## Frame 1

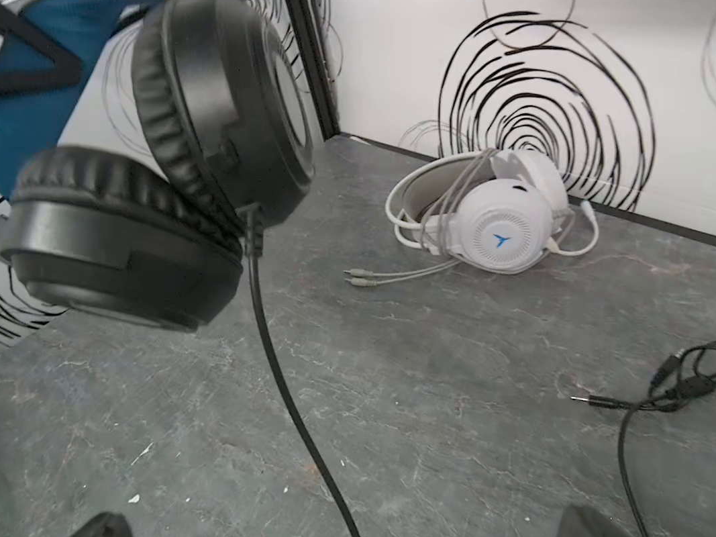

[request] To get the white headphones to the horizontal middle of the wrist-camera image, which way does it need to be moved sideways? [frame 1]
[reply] left
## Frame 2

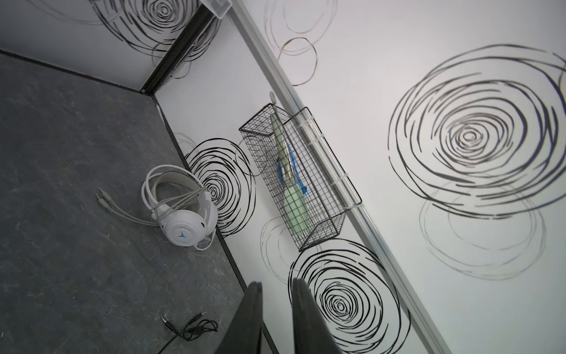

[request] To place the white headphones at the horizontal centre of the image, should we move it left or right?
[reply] right
